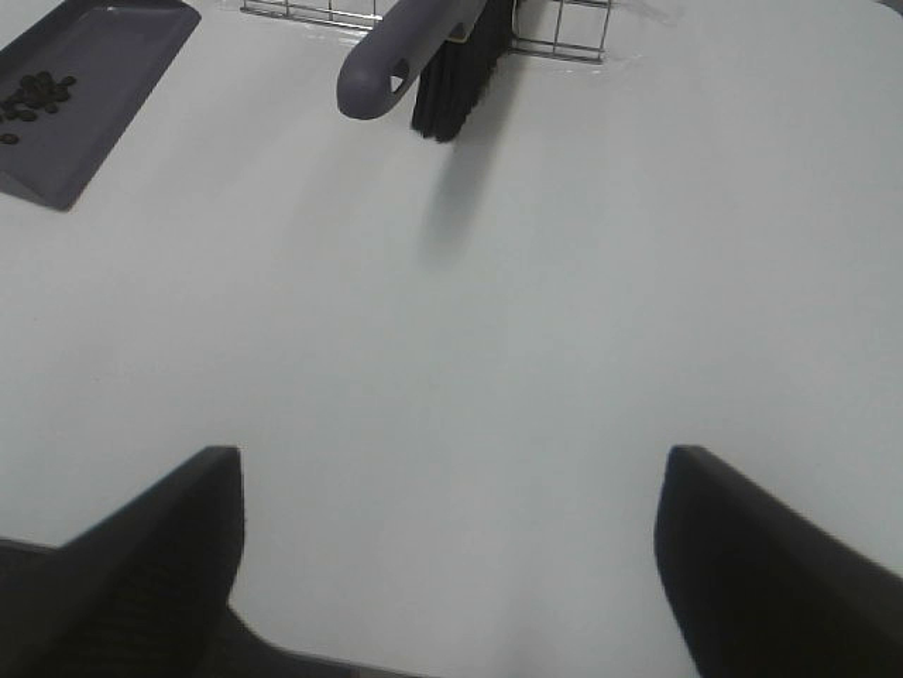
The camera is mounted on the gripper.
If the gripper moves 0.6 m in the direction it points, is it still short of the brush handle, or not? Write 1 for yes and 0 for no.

0

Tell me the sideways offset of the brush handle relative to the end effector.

0.014 m to the left.

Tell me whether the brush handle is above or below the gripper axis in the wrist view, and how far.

0.077 m up.

